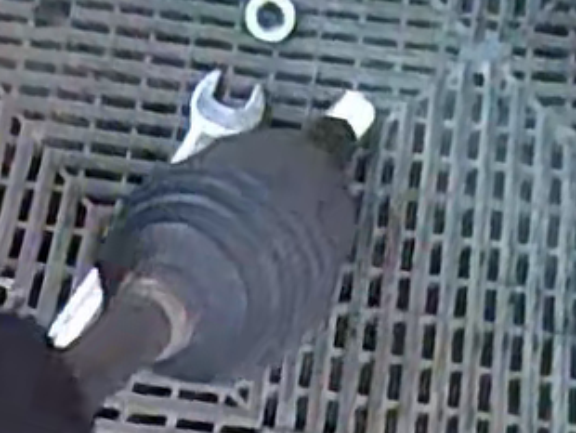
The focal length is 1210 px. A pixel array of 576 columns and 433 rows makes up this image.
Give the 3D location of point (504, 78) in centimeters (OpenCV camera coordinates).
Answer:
(10.4, -6.6, 58.6)

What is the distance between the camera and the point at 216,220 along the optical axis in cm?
40.3

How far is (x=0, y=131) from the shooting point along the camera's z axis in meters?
0.564

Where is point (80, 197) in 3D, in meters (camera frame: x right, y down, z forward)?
(-0.096, -0.009, 0.557)

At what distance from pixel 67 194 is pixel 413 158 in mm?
162

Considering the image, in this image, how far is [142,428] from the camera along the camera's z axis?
510mm

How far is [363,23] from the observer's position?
23.44 inches

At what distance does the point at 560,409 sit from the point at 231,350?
183mm

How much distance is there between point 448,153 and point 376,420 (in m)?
0.134

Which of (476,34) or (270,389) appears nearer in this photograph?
(270,389)

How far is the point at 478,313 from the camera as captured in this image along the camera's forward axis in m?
0.536

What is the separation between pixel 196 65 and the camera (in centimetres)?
58.1

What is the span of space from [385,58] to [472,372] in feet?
0.528

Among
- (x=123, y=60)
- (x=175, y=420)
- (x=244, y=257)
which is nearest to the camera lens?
(x=244, y=257)

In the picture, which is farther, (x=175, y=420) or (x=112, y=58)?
(x=112, y=58)

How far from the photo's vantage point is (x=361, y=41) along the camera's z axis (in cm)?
59.3

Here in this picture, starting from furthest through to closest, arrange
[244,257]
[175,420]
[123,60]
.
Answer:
[123,60]
[175,420]
[244,257]

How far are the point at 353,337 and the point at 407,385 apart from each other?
0.031m

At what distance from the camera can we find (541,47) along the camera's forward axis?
1.935 ft

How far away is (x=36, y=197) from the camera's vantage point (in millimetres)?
560

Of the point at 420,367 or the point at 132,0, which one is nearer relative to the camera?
the point at 420,367

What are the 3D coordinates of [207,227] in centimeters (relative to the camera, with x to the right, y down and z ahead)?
(-2.7, 0.4, 40.1)

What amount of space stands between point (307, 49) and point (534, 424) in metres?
0.207
